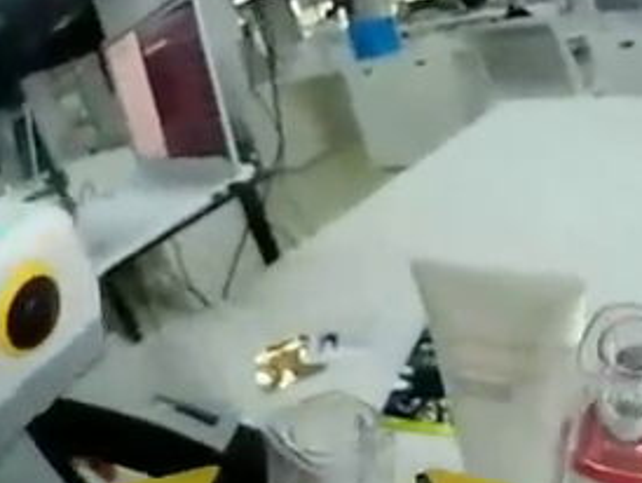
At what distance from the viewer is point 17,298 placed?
112mm

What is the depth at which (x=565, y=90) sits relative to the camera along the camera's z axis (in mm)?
1707

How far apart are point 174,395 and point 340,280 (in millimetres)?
408

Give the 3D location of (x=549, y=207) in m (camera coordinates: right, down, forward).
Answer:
(0.281, -0.043, 0.567)

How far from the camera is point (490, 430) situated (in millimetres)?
167

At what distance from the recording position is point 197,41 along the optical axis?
548 millimetres

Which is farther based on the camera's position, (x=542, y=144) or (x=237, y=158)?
(x=542, y=144)

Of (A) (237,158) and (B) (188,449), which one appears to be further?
(A) (237,158)

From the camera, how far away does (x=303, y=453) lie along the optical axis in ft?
0.363

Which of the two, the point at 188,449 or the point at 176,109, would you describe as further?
the point at 176,109

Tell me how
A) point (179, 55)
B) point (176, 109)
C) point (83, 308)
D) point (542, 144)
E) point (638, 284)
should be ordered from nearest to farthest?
1. point (83, 308)
2. point (638, 284)
3. point (179, 55)
4. point (176, 109)
5. point (542, 144)

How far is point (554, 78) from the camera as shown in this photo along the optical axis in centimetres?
173.4

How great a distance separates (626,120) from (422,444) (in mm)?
751

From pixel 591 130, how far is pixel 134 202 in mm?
759

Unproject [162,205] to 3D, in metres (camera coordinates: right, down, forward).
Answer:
(-0.203, -0.047, 0.617)

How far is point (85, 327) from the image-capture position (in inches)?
5.88

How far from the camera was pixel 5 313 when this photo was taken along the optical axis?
11.0 centimetres

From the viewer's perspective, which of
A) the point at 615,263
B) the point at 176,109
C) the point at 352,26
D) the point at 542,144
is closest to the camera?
the point at 615,263

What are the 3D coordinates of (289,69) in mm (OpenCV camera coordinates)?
(-223, -1211, 3349)

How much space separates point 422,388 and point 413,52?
8.791ft

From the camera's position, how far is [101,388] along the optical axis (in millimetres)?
159

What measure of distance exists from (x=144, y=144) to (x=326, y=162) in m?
2.931
